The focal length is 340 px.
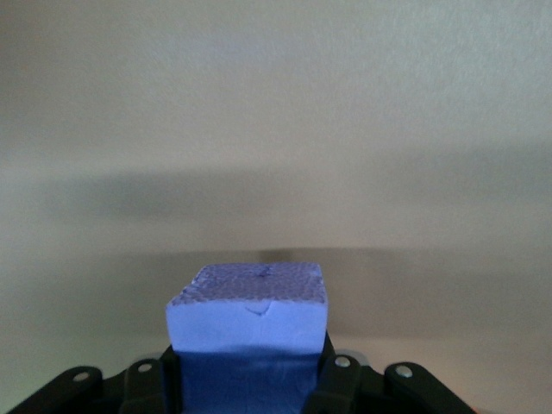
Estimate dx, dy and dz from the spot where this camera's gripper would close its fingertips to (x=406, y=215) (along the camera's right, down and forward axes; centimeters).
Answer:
(8.8, -5.6, 3.6)

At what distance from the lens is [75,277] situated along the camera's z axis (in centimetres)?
24.4

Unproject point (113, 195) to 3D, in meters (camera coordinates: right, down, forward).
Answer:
(-0.110, -0.009, 0.222)

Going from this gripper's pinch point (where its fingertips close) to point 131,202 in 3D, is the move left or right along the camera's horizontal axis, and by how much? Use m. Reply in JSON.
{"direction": "left", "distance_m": 0.087}

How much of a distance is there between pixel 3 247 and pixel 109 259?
0.085m

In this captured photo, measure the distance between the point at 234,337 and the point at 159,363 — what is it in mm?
27

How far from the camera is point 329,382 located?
102 millimetres

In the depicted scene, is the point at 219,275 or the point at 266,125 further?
the point at 266,125

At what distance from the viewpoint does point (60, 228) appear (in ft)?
0.770

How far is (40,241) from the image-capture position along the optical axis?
0.240 m

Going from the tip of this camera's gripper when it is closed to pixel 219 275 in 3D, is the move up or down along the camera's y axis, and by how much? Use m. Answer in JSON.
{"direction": "up", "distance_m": 0.032}

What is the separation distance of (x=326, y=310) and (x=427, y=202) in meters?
0.119

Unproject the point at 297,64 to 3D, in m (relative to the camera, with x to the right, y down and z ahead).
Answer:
(0.011, -0.080, 0.186)

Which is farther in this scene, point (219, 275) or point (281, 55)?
point (281, 55)

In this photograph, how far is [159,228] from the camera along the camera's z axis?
0.224 metres

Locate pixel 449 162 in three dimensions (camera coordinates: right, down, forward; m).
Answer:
(0.098, -0.026, 0.189)

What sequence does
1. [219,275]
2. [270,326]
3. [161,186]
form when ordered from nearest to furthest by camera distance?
[270,326] < [219,275] < [161,186]

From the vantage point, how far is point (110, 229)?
0.753 ft

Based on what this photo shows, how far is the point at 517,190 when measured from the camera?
188 millimetres

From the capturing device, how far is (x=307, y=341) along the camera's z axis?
0.369ft

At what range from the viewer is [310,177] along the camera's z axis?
0.202 meters

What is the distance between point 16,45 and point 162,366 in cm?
21.6

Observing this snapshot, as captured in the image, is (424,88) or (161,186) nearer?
(424,88)

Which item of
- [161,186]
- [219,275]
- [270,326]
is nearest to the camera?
[270,326]

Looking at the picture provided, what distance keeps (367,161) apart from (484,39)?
0.277 feet

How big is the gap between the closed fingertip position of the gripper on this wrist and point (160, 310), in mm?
108

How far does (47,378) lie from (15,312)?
0.205ft
